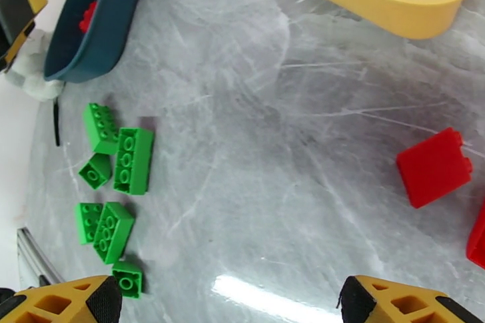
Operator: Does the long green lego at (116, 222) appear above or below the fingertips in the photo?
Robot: Above.
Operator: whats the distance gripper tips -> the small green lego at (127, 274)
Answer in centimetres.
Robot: 21.1cm.
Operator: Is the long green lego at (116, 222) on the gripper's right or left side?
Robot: Left.
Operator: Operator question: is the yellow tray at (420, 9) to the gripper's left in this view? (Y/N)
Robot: N.
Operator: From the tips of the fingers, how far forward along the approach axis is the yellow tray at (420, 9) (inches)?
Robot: 2.7in.
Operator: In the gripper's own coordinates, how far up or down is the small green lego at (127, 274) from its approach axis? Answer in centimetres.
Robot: Down by 14.2cm.
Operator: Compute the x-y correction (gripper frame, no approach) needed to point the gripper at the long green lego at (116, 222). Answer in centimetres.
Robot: Left by 11.6cm, down by 9.9cm.
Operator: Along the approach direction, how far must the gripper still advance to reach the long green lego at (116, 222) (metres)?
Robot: 0.150m.
